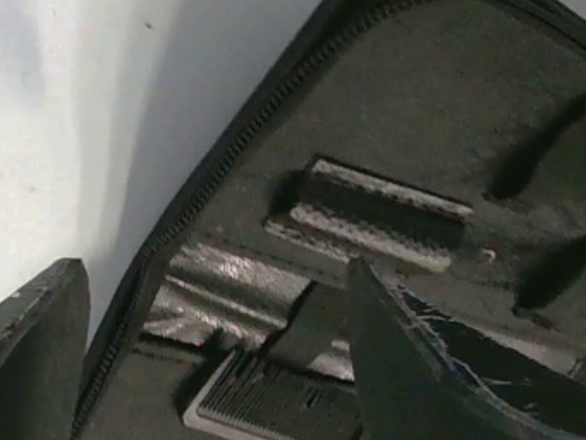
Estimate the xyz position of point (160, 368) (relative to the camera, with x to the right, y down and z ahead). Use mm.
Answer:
(-37, 40, 201)

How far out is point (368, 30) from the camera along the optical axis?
173mm

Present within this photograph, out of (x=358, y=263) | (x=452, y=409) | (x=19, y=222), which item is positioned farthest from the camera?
(x=19, y=222)

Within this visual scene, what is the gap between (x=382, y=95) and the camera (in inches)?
7.34

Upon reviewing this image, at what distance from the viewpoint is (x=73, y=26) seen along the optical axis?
0.156m

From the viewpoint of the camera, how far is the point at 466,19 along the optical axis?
18.1 cm

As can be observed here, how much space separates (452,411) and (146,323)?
0.125m

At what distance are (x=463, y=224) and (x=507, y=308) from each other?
4.4cm

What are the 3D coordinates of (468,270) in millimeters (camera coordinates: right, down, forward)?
(52, 15, 232)

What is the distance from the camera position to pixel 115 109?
16.9cm

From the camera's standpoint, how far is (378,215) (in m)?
0.207

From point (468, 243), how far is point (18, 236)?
12.9 centimetres

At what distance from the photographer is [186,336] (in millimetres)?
201

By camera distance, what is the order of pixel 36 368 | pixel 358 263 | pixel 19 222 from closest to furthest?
1. pixel 36 368
2. pixel 358 263
3. pixel 19 222

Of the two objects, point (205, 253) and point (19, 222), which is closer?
point (19, 222)

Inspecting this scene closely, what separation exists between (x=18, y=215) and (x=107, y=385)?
0.055 metres

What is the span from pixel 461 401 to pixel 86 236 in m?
0.121

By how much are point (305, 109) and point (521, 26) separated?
5.8cm

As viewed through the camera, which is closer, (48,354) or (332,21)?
(48,354)

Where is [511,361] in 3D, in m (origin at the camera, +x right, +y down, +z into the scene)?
(0.026, 0.017, 0.094)

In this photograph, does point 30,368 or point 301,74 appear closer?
point 30,368

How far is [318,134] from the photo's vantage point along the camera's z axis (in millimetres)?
187

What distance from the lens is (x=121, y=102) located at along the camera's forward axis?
0.168 meters
